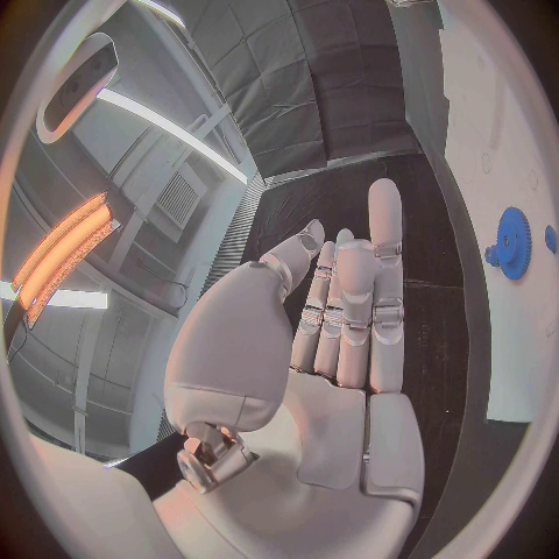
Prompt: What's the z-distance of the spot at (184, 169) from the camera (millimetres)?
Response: 1549 millimetres

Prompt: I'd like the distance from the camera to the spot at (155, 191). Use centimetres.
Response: 128.5 centimetres

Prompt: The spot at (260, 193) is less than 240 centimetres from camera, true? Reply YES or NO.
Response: YES

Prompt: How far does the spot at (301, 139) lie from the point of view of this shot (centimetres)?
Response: 96.9 centimetres

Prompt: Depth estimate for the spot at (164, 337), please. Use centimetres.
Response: 127.6 centimetres

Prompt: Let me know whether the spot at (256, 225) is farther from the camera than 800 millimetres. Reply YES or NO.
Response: YES

